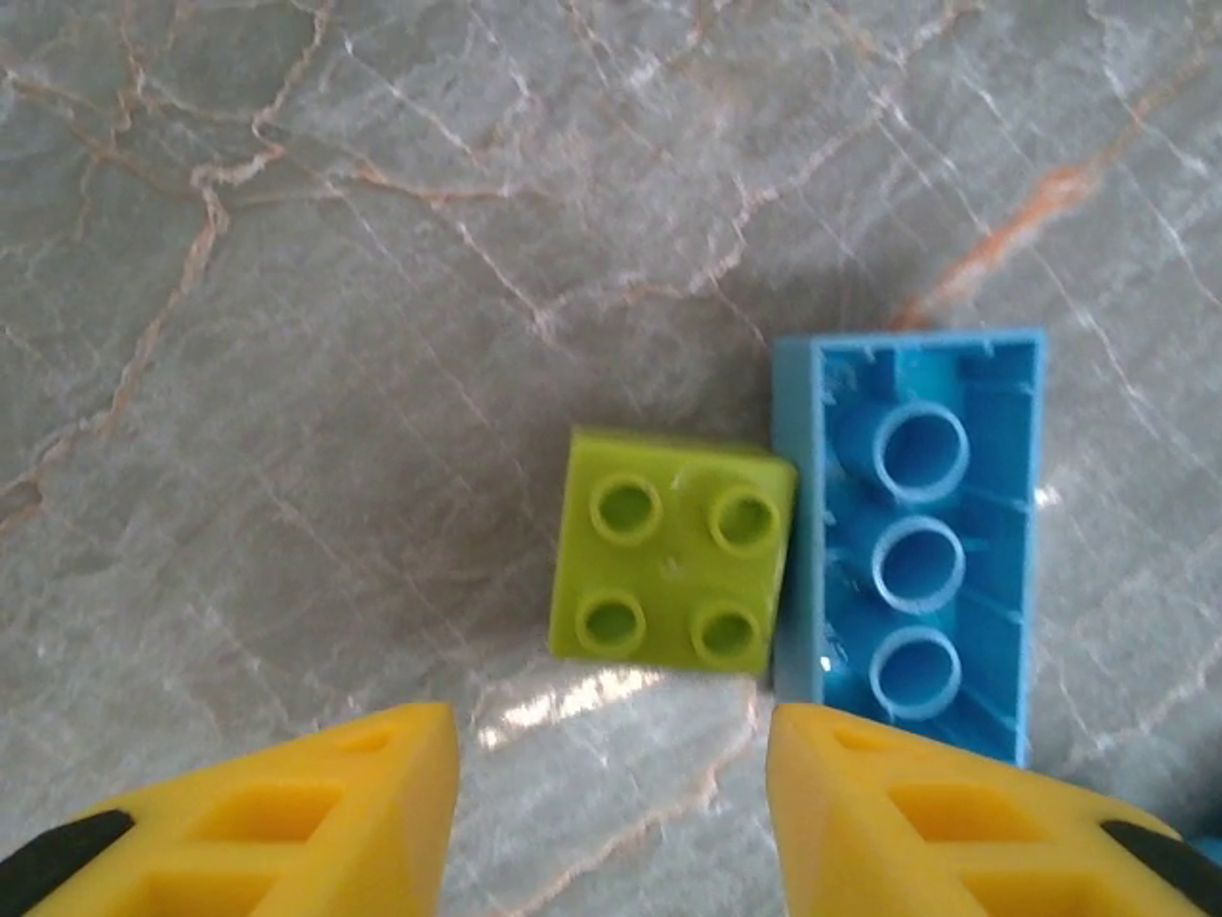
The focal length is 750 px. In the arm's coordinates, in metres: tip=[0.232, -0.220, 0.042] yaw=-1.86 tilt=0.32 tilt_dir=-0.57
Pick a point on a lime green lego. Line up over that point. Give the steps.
Lime green lego: pixel (673, 549)
Going straight down, the gripper lands at: (594, 639)
Offset right in the image ≈ 0.010 m
Offset up in the image ≈ 0.021 m
Image right, in the arm's axes = (cos(yaw), sin(yaw)) = (cos(-1.86), sin(-1.86)) = (-0.285, -0.958)
Image up, in the arm's axes = (-sin(yaw), cos(yaw)) = (0.958, -0.285)
Move = offset right * image right + offset up * image up = 0.010 * (-0.285, -0.958) + 0.021 * (0.958, -0.285) = (0.017, -0.016) m
Target = tip + move = (0.232, -0.220) + (0.017, -0.016) = (0.249, -0.236) m
Length of the move = sqrt(0.017^2 + (-0.016)^2) = 0.023 m
Already lined up (within 0.02 m)? 0.023 >= 0.02, so no
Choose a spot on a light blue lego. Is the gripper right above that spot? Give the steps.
Light blue lego: pixel (917, 554)
Going straight down, the gripper lands at: (594, 639)
Offset right in the image ≈ 0.046 m
Offset up in the image ≈ 0.019 m
Image right, in the arm's axes = (cos(yaw), sin(yaw)) = (cos(-1.86), sin(-1.86)) = (-0.285, -0.958)
Image up, in the arm's axes = (-sin(yaw), cos(yaw)) = (0.958, -0.285)
Move = offset right * image right + offset up * image up = 0.046 * (-0.285, -0.958) + 0.019 * (0.958, -0.285) = (0.005, -0.049) m
Target = tip + move = (0.232, -0.220) + (0.005, -0.049) = (0.237, -0.269) m
Length of the move = sqrt(0.005^2 + (-0.049)^2) = 0.049 m
Lined up (within 0.02 m)? 0.049 >= 0.02, so no
